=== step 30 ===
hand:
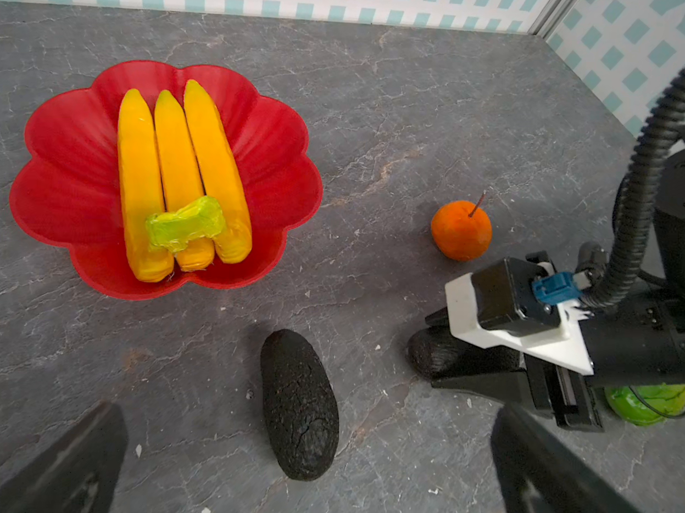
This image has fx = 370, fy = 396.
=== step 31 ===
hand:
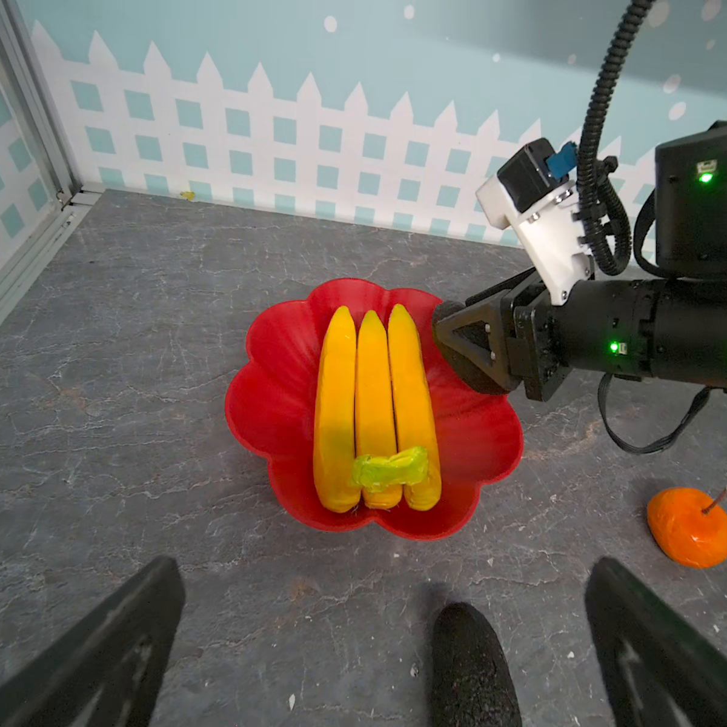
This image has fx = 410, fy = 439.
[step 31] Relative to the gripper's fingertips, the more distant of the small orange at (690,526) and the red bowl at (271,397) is the small orange.
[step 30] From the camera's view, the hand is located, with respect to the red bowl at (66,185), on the right.
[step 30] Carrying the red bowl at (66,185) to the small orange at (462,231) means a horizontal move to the right in the frame.
